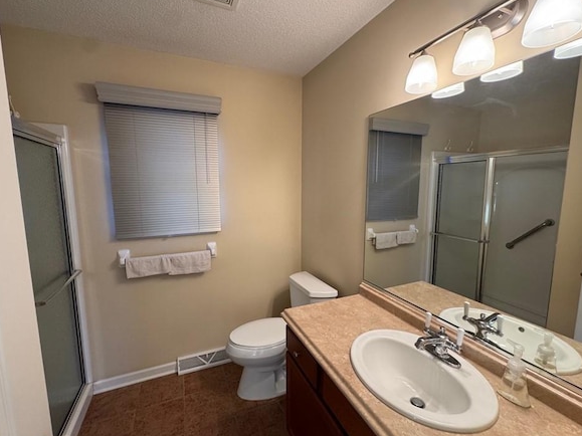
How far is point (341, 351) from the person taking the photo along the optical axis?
1006 millimetres

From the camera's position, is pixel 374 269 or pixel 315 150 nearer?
pixel 374 269

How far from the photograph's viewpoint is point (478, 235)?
41.4 inches

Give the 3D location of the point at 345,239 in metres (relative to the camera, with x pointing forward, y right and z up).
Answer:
(1.77, 0.37, -0.15)

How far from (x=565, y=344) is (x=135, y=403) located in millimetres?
2294

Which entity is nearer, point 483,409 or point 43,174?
point 483,409

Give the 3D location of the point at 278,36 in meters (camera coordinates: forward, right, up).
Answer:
(1.60, -0.08, 1.11)

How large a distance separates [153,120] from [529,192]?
6.61 ft

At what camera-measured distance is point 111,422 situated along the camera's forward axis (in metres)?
1.60

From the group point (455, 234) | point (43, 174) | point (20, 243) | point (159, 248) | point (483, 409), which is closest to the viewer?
point (20, 243)

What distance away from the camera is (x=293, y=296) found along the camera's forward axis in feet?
6.78

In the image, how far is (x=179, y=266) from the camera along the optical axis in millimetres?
1888

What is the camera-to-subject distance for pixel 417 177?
1.30m

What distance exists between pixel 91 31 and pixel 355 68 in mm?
1571

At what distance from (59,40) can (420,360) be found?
2.52 metres

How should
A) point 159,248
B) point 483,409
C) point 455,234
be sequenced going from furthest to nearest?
point 159,248 > point 455,234 > point 483,409

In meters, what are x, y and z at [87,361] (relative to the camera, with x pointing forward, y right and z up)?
(1.77, -1.40, -0.99)

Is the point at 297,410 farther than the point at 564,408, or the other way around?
the point at 297,410

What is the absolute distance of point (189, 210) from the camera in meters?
1.90

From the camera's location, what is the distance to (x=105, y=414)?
166 cm

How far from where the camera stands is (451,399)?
872 mm

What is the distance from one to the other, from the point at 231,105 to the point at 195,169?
55 centimetres

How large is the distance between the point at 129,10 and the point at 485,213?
196cm
